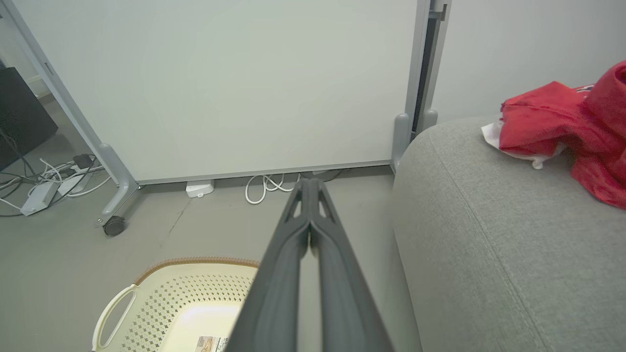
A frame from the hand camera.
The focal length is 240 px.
Depth estimate for the surface at [520, 295], please. (in inches) A rough figure will do.
8 inches
Work out how far the surface at [336, 58] is from the surface at [115, 68]. (in inches) A rough figure will do.
23 inches
Report the depth value at the surface at [115, 68]. (in inches) A rough figure will do.
24 inches
Which one's nearer, the surface at [336, 58] or the surface at [441, 276]?
The surface at [441, 276]
Compute the norm of the vector from the surface at [43, 161] to the surface at [441, 276]. (in inches) A rough figure will do.
72 inches
